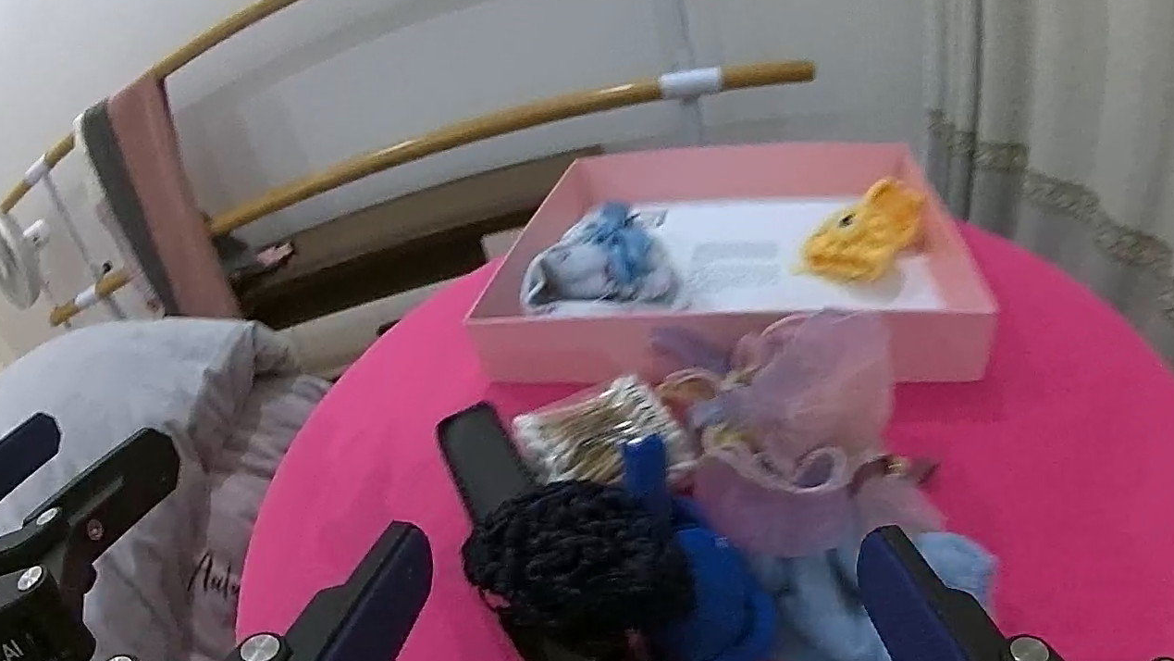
Q1. Seen from the wrist camera, is moving the light blue cloth at (607, 256) toward the pink box at (935, 344) a move to the right or to the left?
A1. Right.

Q2. Left or right: which way does the yellow crocheted fish at (858, 240) travel to reach the light blue cloth at (607, 256) in this shot?
A2. Left.

Q3. Check this for me: is the light blue cloth at (607, 256) narrower than 0.1 m? Yes or no?
A3. Yes.

Q4. From the yellow crocheted fish at (858, 240), which vertical direction in the image leads to the pink box at (935, 344)? Say up or down.
A4. Down.

